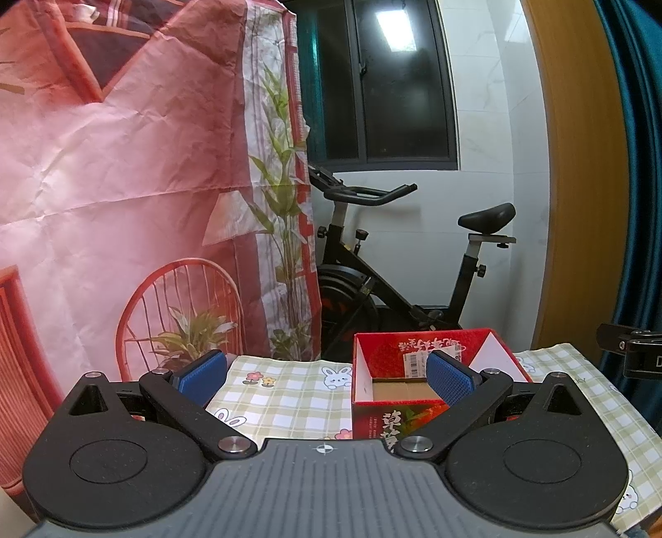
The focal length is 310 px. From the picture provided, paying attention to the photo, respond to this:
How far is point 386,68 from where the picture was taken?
1398mm

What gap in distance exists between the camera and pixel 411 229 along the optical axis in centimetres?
149.2

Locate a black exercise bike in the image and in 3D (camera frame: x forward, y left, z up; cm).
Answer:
(390, 293), at (132.6, -28.2, -6.1)

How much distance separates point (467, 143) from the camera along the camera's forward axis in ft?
4.188

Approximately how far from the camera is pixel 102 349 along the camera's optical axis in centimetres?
42.4

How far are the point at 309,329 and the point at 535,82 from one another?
1.298 meters

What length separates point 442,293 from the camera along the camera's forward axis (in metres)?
1.515

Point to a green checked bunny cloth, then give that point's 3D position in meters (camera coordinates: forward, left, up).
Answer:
(290, 397), at (0.641, 0.078, -0.259)

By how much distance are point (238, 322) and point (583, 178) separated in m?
1.107

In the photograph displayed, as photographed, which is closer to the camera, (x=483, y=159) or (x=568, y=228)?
(x=568, y=228)

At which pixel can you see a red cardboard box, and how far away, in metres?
(397, 356), 0.641 metres

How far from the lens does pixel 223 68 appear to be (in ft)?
2.111

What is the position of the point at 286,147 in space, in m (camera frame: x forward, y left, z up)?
(1.001, 0.135, 0.456)

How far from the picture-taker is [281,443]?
60 millimetres

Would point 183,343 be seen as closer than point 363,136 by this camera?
Yes

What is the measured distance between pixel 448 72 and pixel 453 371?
5.457 feet

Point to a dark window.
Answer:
(393,83)

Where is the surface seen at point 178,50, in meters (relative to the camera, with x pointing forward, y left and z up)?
(0.488, 0.327, 0.510)

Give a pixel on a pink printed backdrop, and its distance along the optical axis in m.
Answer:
[124, 186], 0.453 m

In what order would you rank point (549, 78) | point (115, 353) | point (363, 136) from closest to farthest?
point (115, 353)
point (549, 78)
point (363, 136)

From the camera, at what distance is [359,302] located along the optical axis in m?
1.354

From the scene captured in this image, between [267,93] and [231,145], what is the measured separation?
0.287 meters
